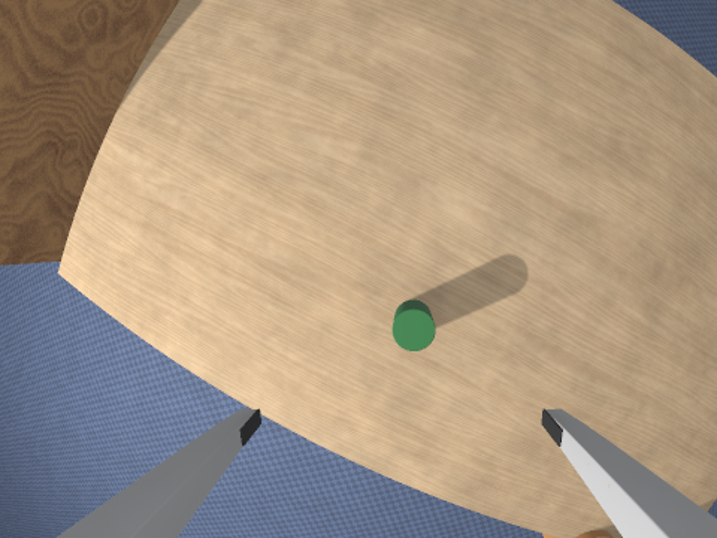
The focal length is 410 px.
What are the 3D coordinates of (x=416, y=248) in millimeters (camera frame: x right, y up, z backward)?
(59, 21, -417)

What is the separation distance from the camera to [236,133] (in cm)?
43.3

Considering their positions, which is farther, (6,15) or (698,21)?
(698,21)

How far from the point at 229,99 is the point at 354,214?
20.3 cm

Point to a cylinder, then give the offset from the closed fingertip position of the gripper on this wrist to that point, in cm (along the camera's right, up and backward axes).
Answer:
[413,326], offset (3.6, -0.6, -24.4)

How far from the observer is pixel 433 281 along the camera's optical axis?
0.417m

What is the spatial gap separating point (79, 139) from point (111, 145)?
2.90 inches

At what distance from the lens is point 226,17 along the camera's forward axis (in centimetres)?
42.7

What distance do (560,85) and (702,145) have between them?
0.686 feet

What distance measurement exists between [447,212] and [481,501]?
1.129 feet

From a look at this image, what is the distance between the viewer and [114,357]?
133.2 centimetres

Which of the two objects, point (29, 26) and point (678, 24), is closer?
point (29, 26)

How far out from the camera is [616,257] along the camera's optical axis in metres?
0.390

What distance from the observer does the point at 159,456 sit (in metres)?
1.337

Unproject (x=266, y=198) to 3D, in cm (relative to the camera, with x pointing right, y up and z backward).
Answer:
(-10.0, 7.6, -43.3)

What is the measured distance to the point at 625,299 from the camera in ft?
1.283

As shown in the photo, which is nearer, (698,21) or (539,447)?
(539,447)

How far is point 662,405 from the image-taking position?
390 mm
